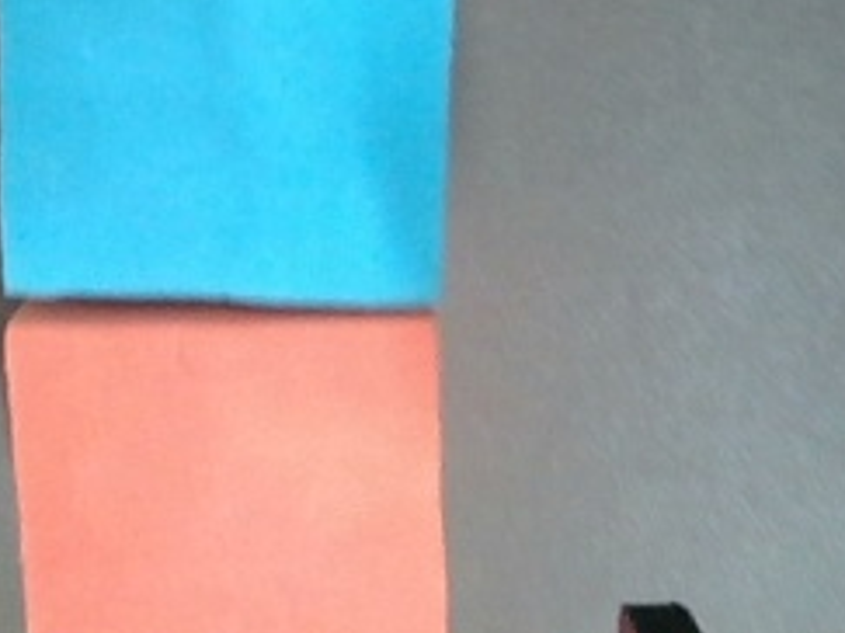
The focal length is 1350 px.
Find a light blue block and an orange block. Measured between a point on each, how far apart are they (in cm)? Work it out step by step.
Light blue block: pixel (224, 43), depth: about 18.0 cm
Orange block: pixel (224, 467), depth: about 19.5 cm
Offset across the image: about 6.0 cm
Depth offset = 19.5 - 18.0 = 1.5 cm
Total distance = sqrt(offset across the image^2 + depth offset^2) = sqrt(6.0^2 + 1.5^2) = 6.2 cm
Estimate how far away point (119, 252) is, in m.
0.19
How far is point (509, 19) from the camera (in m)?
0.23
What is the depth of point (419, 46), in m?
0.18
